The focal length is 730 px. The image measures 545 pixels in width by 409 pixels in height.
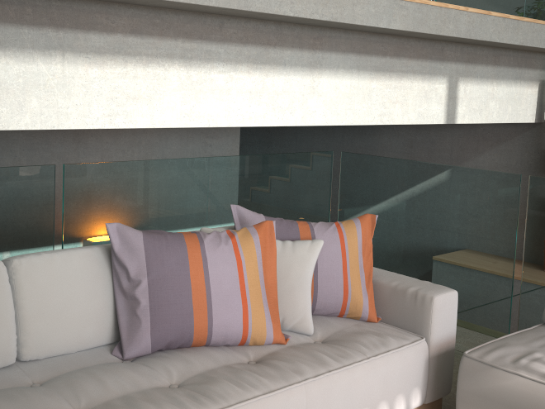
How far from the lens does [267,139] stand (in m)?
8.61

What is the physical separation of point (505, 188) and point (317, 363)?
204 cm

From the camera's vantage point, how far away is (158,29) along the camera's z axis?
3.39 meters

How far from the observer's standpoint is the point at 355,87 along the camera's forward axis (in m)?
4.46

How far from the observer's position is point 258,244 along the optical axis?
299cm

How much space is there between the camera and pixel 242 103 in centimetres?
384

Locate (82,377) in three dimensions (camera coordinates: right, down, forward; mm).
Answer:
(-657, 593, 2532)

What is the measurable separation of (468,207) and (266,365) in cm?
219

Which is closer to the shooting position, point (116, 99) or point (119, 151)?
point (116, 99)

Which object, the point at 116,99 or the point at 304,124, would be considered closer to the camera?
the point at 116,99

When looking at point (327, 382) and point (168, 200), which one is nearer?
point (327, 382)

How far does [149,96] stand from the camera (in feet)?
11.2

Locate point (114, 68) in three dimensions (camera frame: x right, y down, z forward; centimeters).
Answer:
(-72, -62, 326)

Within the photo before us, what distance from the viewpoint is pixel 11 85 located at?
2.94 metres

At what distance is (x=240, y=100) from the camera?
12.6ft

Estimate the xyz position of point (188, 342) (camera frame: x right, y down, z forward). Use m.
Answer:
(-0.32, 0.52, 2.82)

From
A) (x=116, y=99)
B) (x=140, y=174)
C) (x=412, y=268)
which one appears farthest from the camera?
(x=412, y=268)

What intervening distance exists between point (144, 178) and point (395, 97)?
5.75ft

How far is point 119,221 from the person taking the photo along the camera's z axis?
4012 millimetres

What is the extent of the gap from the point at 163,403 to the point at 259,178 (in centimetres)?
251

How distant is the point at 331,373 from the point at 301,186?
238 centimetres

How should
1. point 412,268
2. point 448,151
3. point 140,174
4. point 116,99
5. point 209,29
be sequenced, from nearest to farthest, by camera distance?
1. point 116,99
2. point 209,29
3. point 140,174
4. point 412,268
5. point 448,151

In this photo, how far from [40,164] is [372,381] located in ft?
9.62
